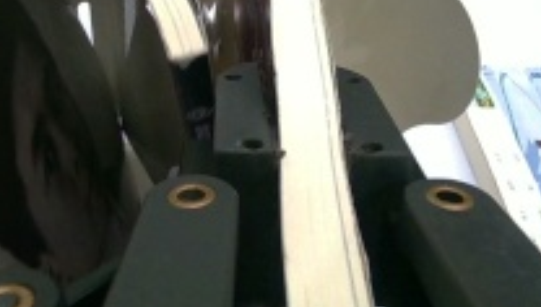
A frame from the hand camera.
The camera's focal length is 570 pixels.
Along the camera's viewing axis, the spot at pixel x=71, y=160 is 24cm out.
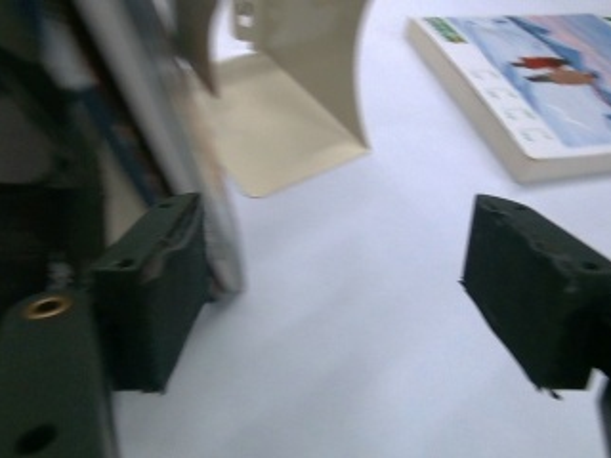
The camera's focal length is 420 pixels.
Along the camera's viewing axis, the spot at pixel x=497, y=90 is 28cm out.
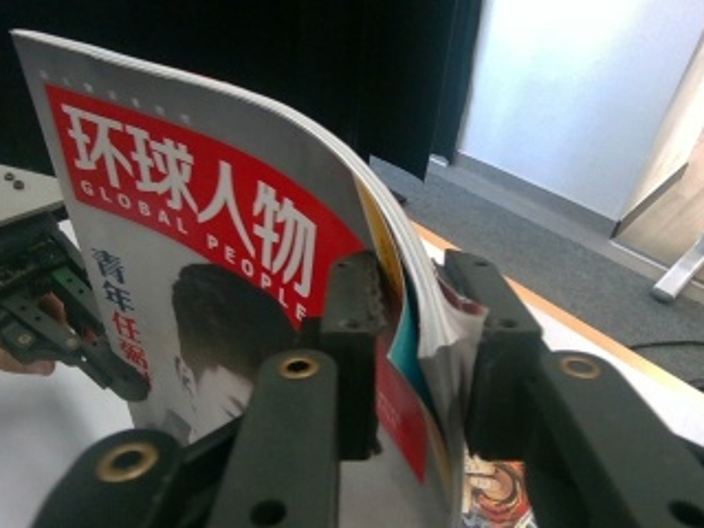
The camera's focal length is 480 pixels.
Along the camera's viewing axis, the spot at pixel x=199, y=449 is 6cm out.
